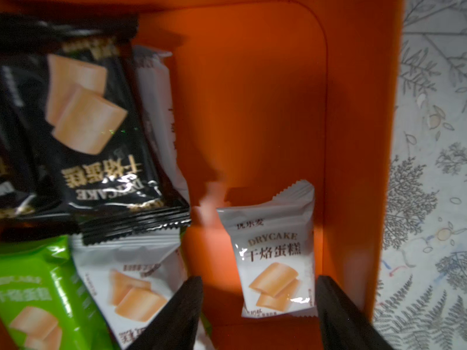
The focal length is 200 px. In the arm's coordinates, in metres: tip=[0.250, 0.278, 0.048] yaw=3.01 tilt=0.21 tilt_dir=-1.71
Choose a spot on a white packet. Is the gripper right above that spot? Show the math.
White packet: pixel (273, 257)
Going straight down, the gripper lands at: (260, 265)
Gap right in the image: about 0.006 m
Gap up in the image: about 0.005 m
Image right, in the arm's axes = (cos(yaw), sin(yaw)) = (cos(3.01), sin(3.01)) = (-0.991, 0.131)
Image up, in the arm's axes = (-sin(yaw), cos(yaw)) = (-0.131, -0.991)
Move = gap right * image right + gap up * image up = 0.006 * (-0.991, 0.131) + 0.005 * (-0.131, -0.991) = (-0.007, -0.004) m
Goal = tip + move = (0.250, 0.278) + (-0.007, -0.004) = (0.243, 0.274) m
Length of the move = sqrt((-0.007)^2 + (-0.004)^2) = 0.008 m
Lined up (within 0.02 m)? 0.008 < 0.02, so yes
